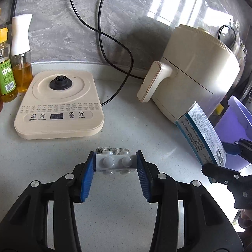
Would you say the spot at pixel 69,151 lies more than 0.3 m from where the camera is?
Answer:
no
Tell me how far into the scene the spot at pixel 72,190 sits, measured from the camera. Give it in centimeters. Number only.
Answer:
6.4
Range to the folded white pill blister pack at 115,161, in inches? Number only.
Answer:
4.4
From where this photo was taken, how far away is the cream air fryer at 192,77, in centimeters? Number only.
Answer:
21.7
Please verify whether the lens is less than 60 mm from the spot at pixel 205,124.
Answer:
no
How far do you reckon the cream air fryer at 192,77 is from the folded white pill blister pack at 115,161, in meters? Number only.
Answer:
0.236
